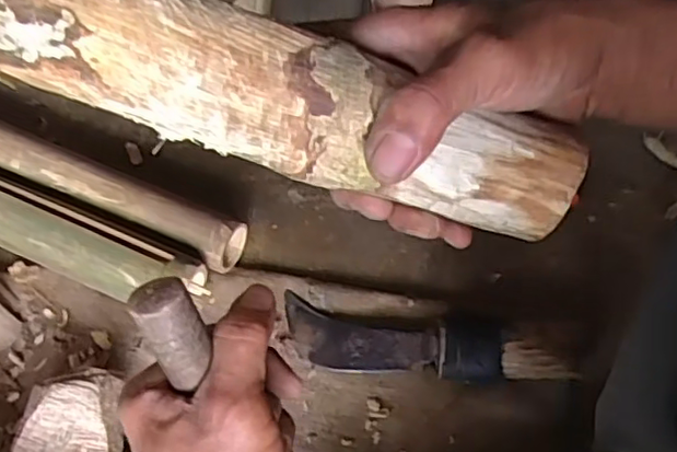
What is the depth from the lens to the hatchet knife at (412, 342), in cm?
54.7
